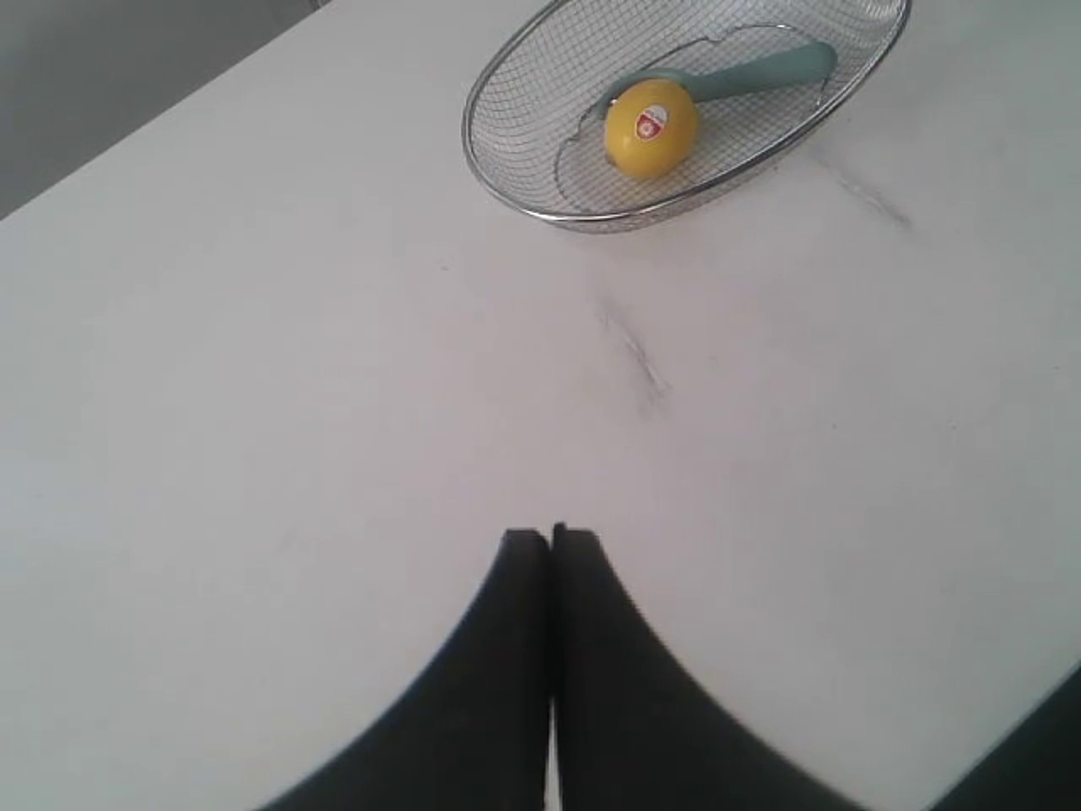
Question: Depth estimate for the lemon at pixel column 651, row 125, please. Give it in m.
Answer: Approximately 0.514m.

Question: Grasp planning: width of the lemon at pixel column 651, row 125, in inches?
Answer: Probably around 2.3in.

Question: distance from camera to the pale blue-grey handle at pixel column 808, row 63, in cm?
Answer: Approximately 55.0cm.

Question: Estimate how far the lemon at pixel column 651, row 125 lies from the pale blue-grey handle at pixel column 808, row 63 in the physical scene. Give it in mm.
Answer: 124mm

